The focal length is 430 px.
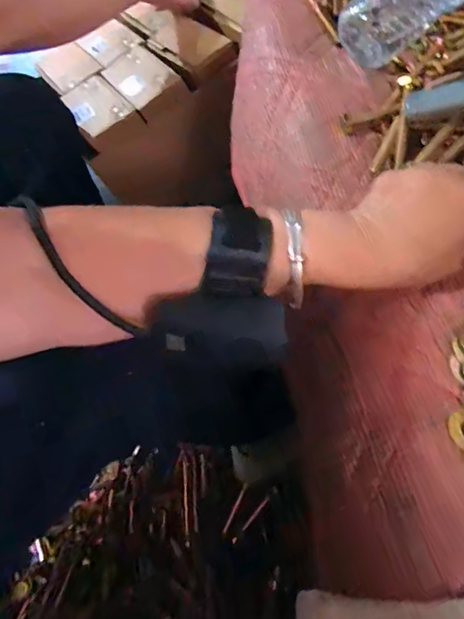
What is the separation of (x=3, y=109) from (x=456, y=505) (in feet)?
2.098

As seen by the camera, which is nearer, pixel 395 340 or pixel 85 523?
pixel 395 340

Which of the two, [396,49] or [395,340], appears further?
[396,49]

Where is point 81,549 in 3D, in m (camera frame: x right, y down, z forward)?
(-0.190, 0.305, 0.675)

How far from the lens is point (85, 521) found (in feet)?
2.246

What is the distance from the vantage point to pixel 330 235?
265 millimetres

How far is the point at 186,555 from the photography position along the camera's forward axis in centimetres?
68.9

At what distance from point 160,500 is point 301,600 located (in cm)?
46.0

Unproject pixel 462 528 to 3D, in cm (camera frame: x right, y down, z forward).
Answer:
(12.2, 11.1, 23.8)

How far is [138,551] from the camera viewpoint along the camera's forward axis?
68.6 centimetres

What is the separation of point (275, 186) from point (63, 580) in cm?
58.3

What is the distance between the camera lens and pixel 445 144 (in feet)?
1.047

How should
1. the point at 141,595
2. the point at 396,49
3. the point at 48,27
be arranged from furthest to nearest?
the point at 141,595
the point at 48,27
the point at 396,49

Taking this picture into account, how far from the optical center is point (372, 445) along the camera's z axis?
270mm

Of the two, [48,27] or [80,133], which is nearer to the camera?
[48,27]

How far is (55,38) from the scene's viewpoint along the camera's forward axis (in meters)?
0.470

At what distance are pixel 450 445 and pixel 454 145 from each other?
22.6 centimetres

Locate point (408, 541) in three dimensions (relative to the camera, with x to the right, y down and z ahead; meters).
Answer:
(0.096, 0.120, 0.249)

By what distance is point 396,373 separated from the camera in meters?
0.277

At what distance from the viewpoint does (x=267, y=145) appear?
391mm

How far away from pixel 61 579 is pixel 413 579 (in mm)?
552

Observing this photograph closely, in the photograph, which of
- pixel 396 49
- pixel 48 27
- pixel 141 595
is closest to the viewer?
pixel 396 49

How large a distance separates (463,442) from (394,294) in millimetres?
99
